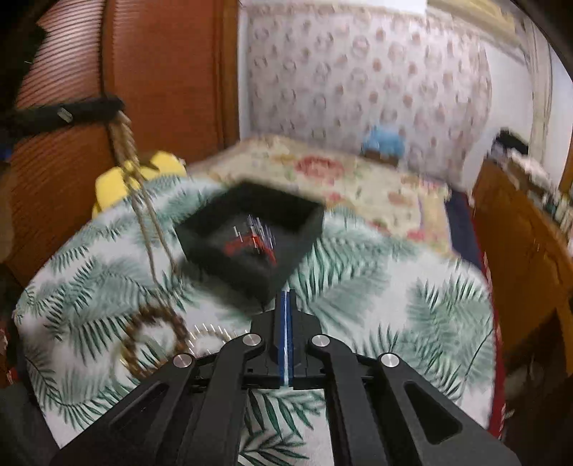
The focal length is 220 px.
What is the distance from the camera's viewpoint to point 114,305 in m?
0.199

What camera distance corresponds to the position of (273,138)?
1.375m

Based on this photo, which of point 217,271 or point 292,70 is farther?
point 292,70

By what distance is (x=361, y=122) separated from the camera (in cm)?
169.2

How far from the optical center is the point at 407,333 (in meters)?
0.189

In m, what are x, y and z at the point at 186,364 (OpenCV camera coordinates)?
(-0.034, 0.042, 0.061)

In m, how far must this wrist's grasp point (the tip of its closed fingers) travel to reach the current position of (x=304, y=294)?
0.102

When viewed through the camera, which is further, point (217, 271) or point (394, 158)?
point (394, 158)

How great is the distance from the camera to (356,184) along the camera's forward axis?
3.366ft

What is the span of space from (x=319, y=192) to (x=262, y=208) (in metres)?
0.677

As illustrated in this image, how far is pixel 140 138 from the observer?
0.752m

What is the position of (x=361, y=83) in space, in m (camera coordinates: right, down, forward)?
(0.652, -1.368, 1.460)

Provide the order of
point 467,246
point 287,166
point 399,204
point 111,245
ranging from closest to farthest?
point 111,245
point 467,246
point 399,204
point 287,166

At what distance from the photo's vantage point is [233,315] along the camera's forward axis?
8.15 inches

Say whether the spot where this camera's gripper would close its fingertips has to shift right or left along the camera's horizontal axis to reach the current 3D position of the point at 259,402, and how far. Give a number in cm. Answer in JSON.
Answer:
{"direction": "left", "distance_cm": 2.3}

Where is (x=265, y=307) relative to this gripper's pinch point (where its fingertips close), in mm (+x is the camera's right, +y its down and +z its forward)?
(-21, 29, 85)

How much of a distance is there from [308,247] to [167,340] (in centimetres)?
18.0

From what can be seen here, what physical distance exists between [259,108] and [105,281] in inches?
88.58

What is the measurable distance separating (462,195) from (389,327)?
1.318m

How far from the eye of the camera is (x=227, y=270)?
209 mm

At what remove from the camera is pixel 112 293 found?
0.210 m

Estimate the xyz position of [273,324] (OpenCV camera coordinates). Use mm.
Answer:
(-5, 35, 89)

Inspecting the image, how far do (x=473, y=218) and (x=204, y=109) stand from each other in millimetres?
1600

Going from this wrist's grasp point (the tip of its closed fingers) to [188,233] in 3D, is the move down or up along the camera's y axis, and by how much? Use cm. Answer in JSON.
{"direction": "up", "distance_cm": 4.5}

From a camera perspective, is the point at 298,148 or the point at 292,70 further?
the point at 292,70

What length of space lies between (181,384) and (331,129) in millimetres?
2151

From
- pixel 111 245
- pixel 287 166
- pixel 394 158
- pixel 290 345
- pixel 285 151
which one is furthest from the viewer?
pixel 394 158
